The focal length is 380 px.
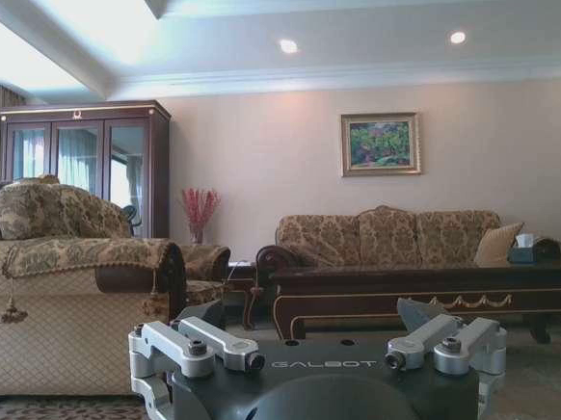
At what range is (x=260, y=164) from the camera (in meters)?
3.809

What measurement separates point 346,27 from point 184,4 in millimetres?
1312

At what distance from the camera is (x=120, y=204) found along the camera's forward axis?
3469 millimetres

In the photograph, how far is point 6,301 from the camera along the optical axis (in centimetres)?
149.5

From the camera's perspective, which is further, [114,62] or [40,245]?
[114,62]

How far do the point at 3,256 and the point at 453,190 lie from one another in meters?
3.503

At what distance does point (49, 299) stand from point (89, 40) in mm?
2680

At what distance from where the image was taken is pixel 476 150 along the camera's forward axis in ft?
11.969

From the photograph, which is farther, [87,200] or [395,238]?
[395,238]

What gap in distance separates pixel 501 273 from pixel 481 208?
7.321ft

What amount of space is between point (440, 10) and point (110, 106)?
2939 mm

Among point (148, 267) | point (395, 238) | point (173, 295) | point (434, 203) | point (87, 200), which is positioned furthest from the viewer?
point (434, 203)

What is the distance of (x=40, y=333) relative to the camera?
1.514m

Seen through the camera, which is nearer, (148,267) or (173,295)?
(148,267)

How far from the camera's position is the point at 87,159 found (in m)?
3.581

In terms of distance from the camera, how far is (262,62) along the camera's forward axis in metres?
3.742

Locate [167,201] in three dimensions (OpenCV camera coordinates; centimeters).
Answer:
(-110.9, -7.9, 376.5)

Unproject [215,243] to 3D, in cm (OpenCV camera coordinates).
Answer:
(-61.0, 31.5, 360.1)

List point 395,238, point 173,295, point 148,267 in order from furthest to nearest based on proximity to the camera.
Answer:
point 395,238 > point 173,295 > point 148,267

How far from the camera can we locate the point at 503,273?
62.40 inches

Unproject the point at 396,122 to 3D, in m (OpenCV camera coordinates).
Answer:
(1.153, -0.864, 3.740)

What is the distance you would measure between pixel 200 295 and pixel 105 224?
0.789 metres

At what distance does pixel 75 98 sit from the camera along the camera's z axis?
3995 millimetres
